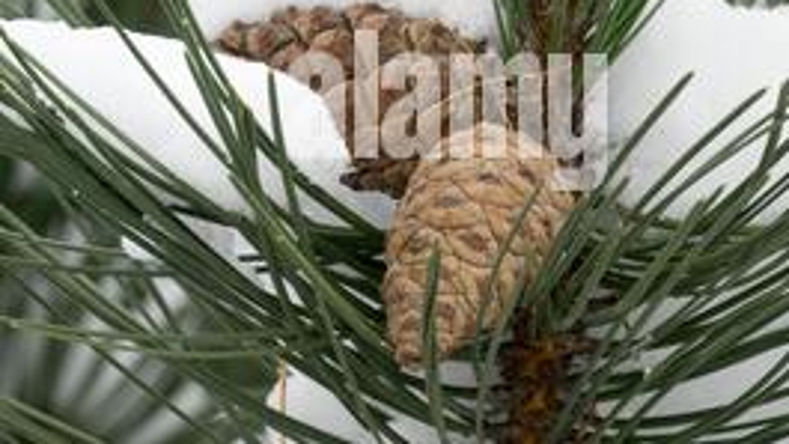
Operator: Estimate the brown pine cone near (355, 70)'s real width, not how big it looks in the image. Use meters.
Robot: 0.040
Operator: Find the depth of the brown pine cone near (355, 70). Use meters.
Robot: 0.816
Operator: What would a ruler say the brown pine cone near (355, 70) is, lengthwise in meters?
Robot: 0.067
